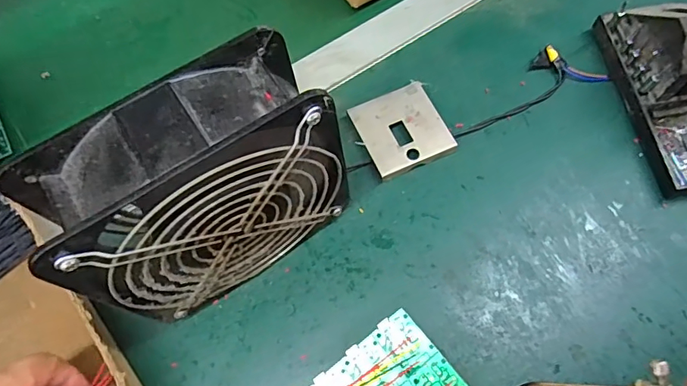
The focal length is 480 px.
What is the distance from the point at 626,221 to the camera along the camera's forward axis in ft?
1.11

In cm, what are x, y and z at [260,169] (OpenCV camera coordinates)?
(-4.1, -1.1, 24.1)

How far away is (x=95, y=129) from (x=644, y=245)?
34.8cm

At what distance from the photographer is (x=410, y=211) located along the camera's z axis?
35.2 cm

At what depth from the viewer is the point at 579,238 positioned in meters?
0.34

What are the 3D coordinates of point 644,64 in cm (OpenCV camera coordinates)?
(23.2, -9.8, 35.8)

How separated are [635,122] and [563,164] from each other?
6.5 cm

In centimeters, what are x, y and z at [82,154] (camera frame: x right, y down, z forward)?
(-12.0, -1.8, 22.7)

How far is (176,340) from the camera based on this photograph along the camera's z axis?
0.33 m

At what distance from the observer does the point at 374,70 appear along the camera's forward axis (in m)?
0.41

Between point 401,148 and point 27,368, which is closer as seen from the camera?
point 27,368

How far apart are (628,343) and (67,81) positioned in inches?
19.41

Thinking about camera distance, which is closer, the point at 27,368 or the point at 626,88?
the point at 27,368

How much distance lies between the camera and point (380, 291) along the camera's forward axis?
33.2 centimetres

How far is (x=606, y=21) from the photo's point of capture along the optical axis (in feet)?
1.27

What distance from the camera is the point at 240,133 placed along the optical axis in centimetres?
21.5

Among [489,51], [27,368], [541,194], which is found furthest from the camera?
[489,51]

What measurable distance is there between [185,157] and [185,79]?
0.144 ft

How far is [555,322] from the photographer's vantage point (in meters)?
0.31

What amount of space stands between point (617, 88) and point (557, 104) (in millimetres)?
52

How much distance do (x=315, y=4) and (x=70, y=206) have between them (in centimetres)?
31.3

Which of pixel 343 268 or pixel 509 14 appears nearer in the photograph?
pixel 343 268

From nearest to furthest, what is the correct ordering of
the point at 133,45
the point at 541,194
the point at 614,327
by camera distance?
the point at 614,327 → the point at 541,194 → the point at 133,45
